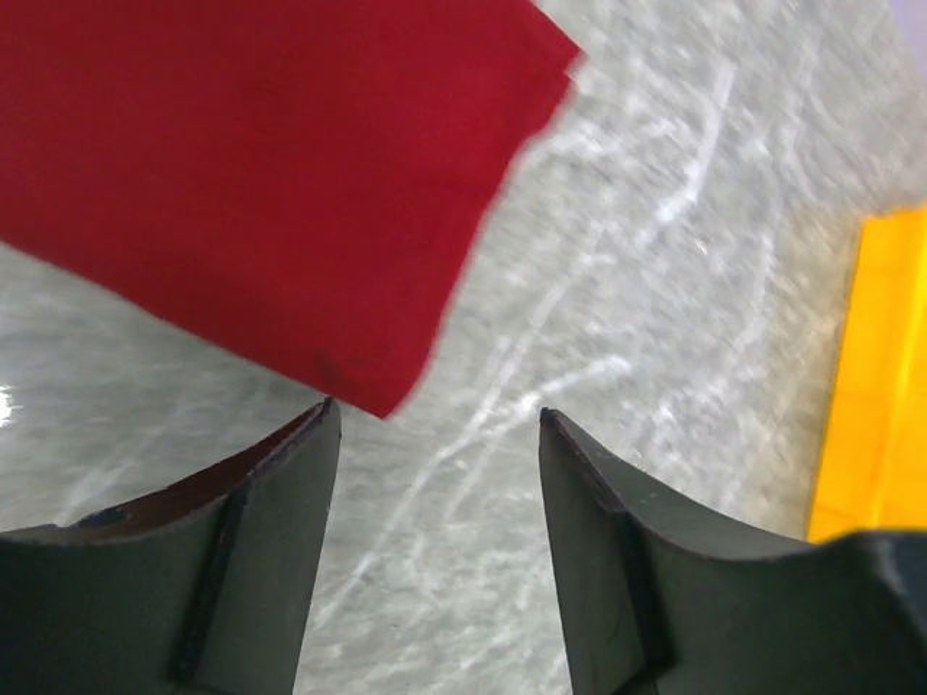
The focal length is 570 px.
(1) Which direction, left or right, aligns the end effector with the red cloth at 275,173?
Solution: left
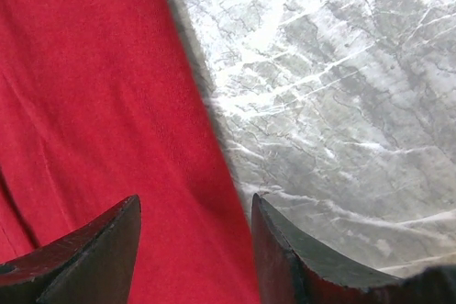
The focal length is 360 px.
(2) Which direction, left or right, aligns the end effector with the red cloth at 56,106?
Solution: left
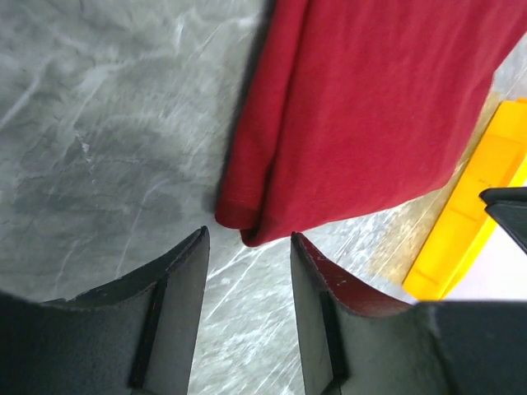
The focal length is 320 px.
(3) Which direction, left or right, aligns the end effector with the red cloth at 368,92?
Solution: right
